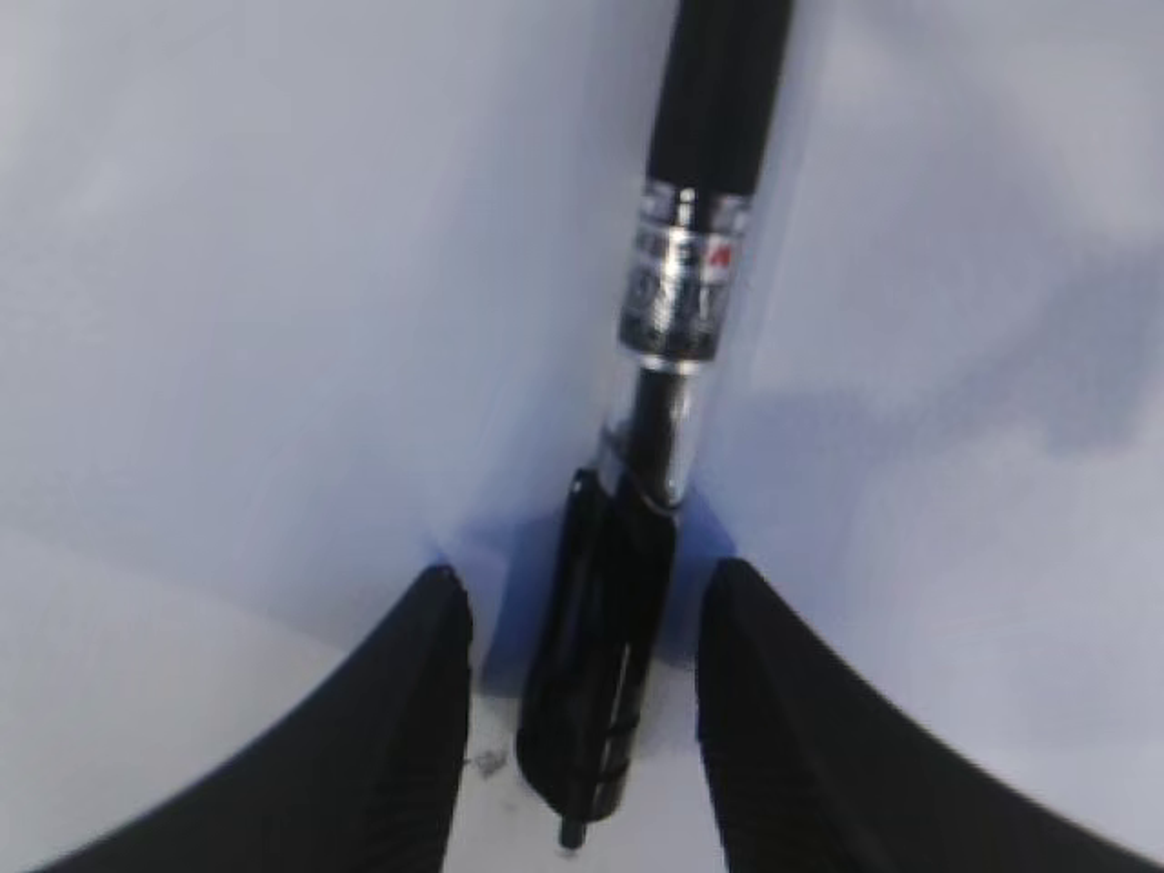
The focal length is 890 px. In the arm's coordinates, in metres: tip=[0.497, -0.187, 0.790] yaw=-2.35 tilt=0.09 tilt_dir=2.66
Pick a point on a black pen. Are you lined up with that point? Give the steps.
Black pen: at (701, 219)
Spot straight below the gripper: (576, 588)
Error right in the image ≈ 0.013 m
Error up in the image ≈ 0.052 m
Image right, in the arm's axes = (cos(yaw), sin(yaw)) = (cos(-2.35), sin(-2.35)) = (-0.703, -0.711)
Image up, in the arm's axes = (-sin(yaw), cos(yaw)) = (0.711, -0.703)
Move = error right * image right + error up * image up = 0.013 * (-0.703, -0.711) + 0.052 * (0.711, -0.703) = (0.028, -0.046) m
Target = tip + move = (0.497, -0.187) + (0.028, -0.046) = (0.525, -0.233) m
Length of the move = sqrt(0.028^2 + (-0.046)^2) = 0.054 m
Lined up (within 0.02 m)? 0.054 >= 0.02, so no
